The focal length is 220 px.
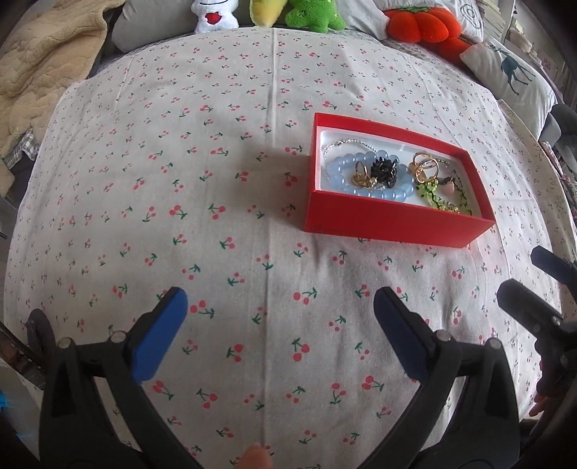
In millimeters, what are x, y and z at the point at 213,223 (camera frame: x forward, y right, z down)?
(177, -54, -3)

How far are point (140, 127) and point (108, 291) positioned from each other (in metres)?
0.21

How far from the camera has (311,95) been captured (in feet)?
0.84

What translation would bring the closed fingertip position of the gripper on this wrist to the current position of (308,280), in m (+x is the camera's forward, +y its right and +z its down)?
(0.035, 0.022, 0.006)

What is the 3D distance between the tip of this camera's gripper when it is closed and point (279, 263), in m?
0.04

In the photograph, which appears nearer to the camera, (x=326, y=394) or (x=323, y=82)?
(x=326, y=394)

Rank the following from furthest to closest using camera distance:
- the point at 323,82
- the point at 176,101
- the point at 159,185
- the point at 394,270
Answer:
the point at 323,82, the point at 176,101, the point at 159,185, the point at 394,270

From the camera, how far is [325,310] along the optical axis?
0.16 metres

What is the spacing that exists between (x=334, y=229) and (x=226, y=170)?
112 millimetres

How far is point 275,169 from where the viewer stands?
21.0 centimetres

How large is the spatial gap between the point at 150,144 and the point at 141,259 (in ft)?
0.48

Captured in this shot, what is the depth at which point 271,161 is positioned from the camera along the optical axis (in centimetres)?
21.4

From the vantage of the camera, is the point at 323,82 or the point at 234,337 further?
the point at 323,82

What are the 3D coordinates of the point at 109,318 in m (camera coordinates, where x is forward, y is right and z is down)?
(0.137, -0.147, 0.079)

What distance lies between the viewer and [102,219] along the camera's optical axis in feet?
0.58

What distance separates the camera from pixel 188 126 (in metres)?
0.23

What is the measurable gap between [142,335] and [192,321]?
3.50 inches

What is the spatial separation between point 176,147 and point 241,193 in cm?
10.4

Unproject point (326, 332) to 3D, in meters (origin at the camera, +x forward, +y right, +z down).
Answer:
(0.147, 0.035, 0.077)

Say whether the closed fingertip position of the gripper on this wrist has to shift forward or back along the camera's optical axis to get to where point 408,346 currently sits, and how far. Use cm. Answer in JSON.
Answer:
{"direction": "back", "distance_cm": 6.3}

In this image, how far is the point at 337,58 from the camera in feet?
0.95

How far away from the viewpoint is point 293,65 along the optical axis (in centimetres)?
29.1

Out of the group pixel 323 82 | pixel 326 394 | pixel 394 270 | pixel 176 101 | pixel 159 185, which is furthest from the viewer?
pixel 323 82

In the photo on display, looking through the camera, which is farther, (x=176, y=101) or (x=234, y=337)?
(x=176, y=101)

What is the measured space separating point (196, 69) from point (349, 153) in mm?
302

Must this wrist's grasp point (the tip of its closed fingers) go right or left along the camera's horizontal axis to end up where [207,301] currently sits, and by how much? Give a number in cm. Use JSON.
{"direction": "left", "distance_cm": 5.3}

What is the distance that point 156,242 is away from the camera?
0.17 meters
